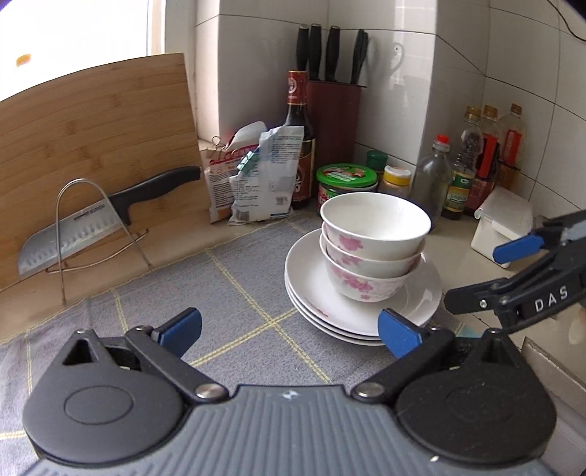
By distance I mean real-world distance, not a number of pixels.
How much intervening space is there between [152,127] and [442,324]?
43.3 cm

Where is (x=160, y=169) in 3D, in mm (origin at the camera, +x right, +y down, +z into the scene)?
(-166, -99, 315)

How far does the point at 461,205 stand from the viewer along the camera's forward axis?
0.481 meters

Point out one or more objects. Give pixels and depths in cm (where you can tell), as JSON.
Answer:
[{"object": "grey checked mat", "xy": [227, 293], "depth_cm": 31.4}, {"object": "cutting board", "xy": [92, 147], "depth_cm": 25.2}, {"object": "wire rack", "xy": [92, 227]}]

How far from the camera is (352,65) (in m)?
0.404

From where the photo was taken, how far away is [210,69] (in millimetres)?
374

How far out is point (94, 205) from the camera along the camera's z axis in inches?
10.05

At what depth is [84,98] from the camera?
0.754 feet

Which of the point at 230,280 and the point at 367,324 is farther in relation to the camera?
the point at 230,280

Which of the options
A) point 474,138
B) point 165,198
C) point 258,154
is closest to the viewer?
point 165,198

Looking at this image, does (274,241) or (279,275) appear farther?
(274,241)

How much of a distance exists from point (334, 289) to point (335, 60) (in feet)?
1.385

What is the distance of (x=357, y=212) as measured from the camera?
0.305m

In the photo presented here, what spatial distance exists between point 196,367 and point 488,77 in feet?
3.064

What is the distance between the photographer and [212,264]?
357mm

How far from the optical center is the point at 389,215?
301 mm

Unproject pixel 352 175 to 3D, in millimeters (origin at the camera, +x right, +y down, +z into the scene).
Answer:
(102, -116, 431)

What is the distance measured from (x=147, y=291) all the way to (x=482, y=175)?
25.37 inches
